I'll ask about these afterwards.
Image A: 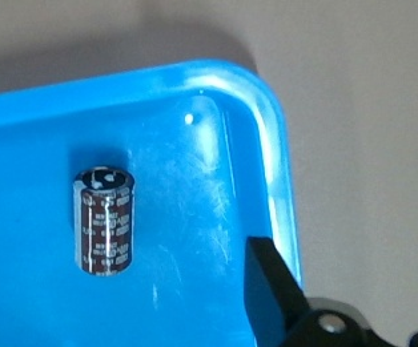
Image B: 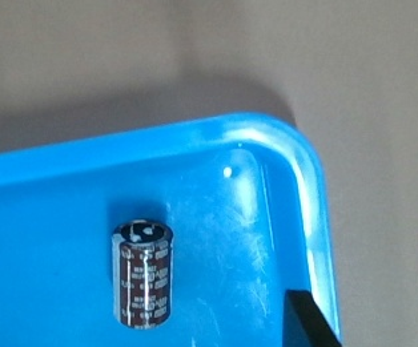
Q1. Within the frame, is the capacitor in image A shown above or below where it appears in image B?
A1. Above.

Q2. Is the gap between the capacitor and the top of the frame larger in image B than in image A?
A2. Yes.

